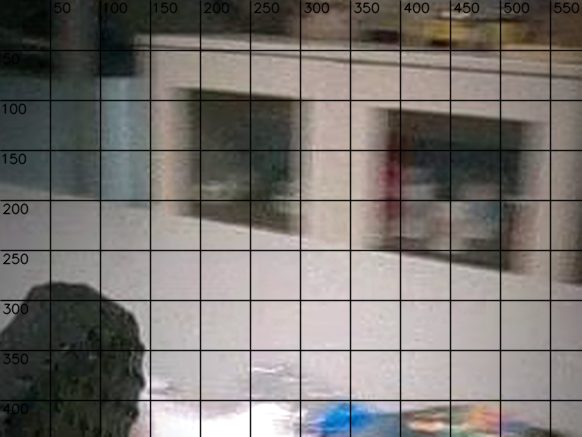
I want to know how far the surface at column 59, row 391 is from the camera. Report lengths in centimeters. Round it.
8 cm
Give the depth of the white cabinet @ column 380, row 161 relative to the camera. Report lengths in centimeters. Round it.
130 cm
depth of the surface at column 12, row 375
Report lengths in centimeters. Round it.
8 cm
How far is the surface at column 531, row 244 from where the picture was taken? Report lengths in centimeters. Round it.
120 cm
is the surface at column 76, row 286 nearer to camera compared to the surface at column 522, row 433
yes
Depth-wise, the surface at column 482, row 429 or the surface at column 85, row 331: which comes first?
the surface at column 85, row 331
